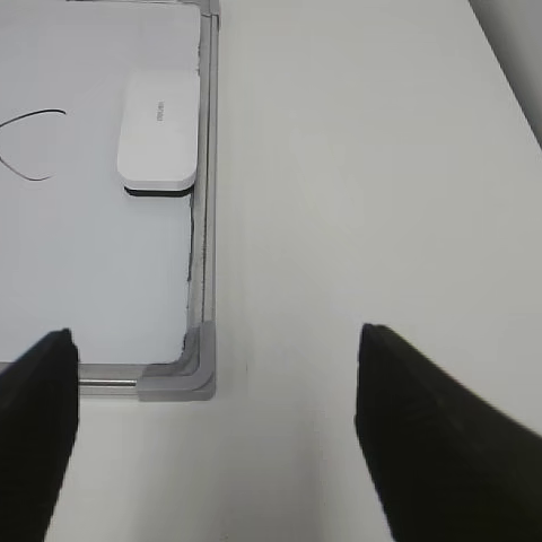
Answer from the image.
Operator: I'm aiming for the curved black stroke at pixel (x=42, y=112): left or right from here?
Robot: left
Operator: How much approach distance remains between the fingertips and the curved black stroke at pixel (x=42, y=112)?
Robot: 396 mm
